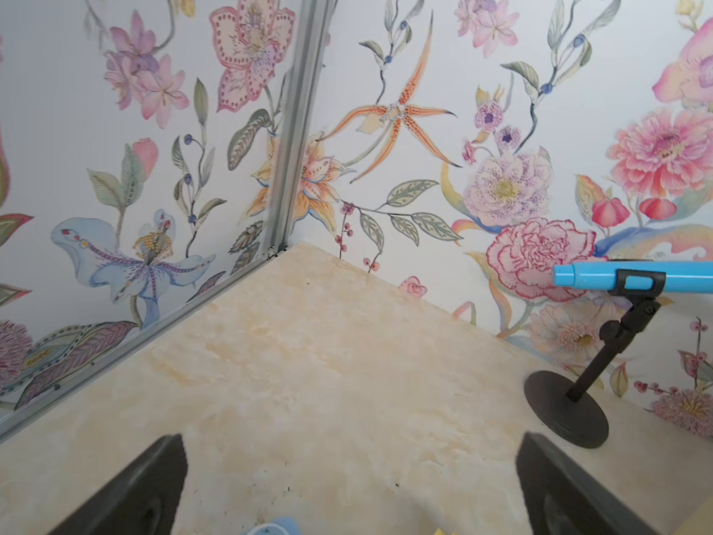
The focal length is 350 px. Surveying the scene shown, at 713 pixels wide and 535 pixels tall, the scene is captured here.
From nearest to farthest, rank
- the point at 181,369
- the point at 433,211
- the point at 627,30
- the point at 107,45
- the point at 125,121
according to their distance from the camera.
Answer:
the point at 107,45
the point at 125,121
the point at 181,369
the point at 627,30
the point at 433,211

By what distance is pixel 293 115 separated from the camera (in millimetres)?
579

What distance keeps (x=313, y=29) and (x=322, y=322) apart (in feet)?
1.392

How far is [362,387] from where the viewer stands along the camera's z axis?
1.419 feet

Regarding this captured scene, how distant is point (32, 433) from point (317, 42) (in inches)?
22.44

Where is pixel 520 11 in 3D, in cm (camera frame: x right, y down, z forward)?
(21.1, -31.0, 44.3)

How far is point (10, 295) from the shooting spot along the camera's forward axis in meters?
0.309

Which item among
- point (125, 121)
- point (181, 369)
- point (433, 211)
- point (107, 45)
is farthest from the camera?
point (433, 211)

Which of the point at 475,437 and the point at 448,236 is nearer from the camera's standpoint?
the point at 475,437

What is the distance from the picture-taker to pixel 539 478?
0.090 metres

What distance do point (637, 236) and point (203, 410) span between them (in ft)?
1.919

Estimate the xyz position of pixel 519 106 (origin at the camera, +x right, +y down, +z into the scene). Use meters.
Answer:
(0.226, -0.209, 0.478)

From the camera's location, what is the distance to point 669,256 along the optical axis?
475 millimetres

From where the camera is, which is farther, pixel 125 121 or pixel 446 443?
pixel 446 443

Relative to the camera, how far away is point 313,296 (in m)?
0.554

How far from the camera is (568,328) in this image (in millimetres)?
560

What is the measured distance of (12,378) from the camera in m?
0.337

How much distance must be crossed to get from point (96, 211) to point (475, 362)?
1.707 ft

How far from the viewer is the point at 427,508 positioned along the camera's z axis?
337 millimetres

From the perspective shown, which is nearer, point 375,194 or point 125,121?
point 125,121

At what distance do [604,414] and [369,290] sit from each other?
0.382 m

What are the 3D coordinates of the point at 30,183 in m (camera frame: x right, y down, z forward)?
(-0.280, -0.068, 0.292)

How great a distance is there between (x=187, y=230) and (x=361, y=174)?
0.953 feet
